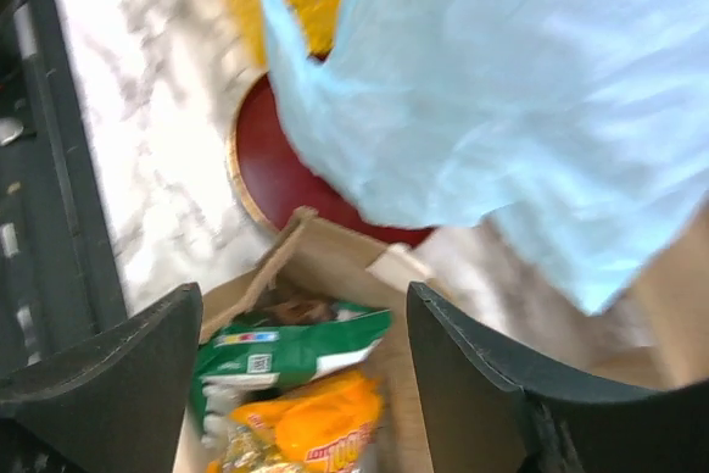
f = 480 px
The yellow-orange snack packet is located twenty-nine centimetres from the end effector's fingertips.
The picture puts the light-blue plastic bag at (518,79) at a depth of twenty-five centimetres.
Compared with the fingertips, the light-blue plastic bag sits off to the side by eleven centimetres right.
